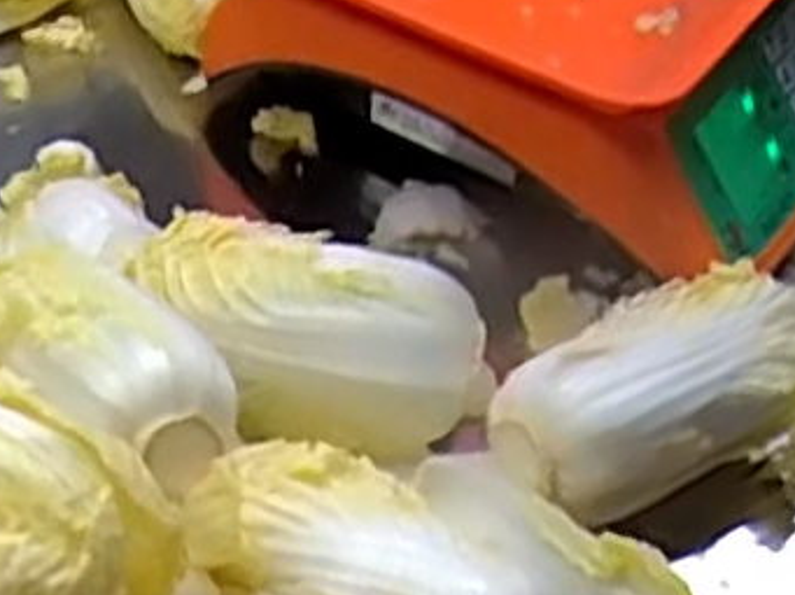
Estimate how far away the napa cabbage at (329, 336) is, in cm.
56.4
